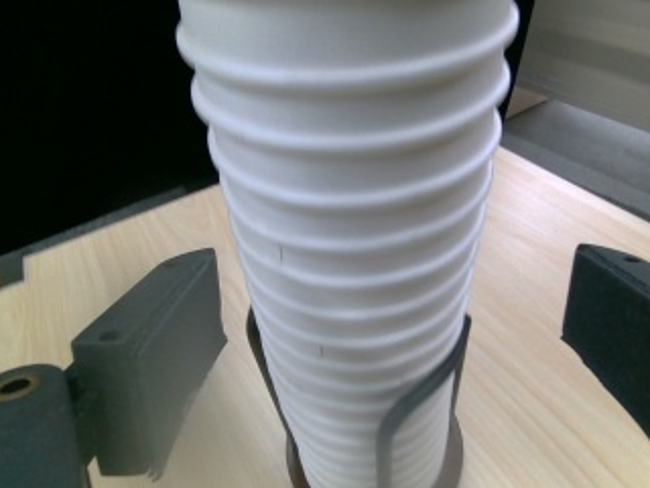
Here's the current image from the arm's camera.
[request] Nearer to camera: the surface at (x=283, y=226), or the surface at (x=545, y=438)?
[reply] Looks like the surface at (x=283, y=226).
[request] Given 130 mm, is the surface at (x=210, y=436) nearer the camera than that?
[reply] no
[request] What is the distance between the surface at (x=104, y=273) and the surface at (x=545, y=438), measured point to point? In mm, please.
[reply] Somewhere around 388 mm.
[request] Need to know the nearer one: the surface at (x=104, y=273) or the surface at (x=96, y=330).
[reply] the surface at (x=96, y=330)
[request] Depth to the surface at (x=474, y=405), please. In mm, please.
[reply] 285 mm, roughly.
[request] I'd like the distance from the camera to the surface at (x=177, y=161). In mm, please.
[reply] The camera is 1203 mm from the surface at (x=177, y=161).
